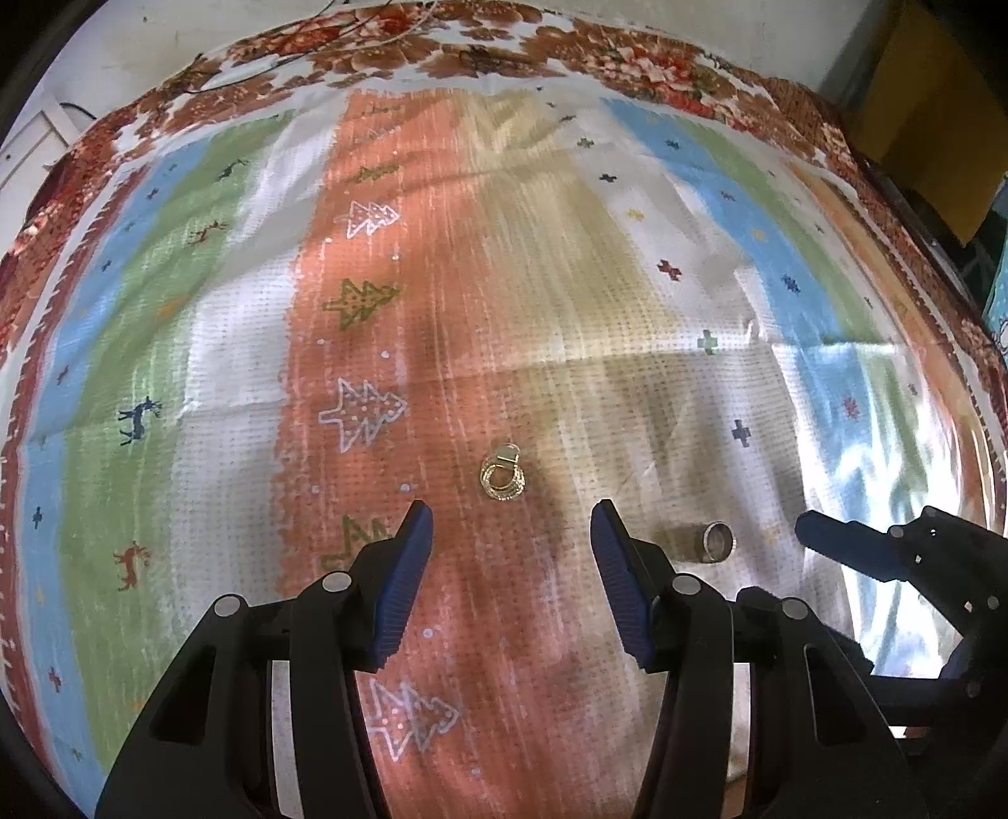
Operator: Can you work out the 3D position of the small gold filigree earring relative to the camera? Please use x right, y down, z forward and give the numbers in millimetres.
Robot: (-3, 26, 166)
